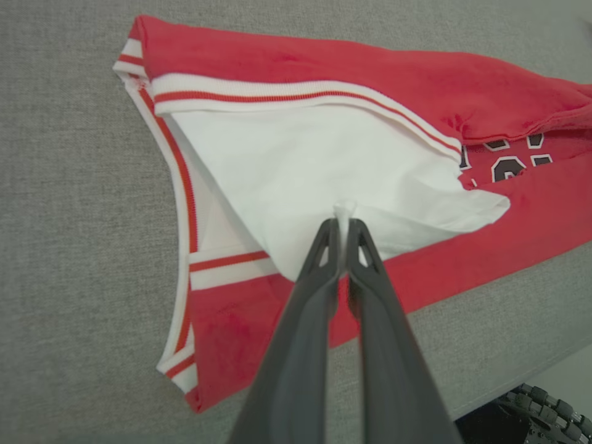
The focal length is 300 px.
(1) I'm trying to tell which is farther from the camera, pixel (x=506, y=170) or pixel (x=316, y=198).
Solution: Pixel (x=506, y=170).
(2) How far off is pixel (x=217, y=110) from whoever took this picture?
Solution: 149 mm.
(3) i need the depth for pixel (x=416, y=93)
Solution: 187 mm.
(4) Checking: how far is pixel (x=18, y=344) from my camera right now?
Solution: 126 mm.
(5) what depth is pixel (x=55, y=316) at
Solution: 131 mm.
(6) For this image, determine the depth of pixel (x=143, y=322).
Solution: 138 mm.
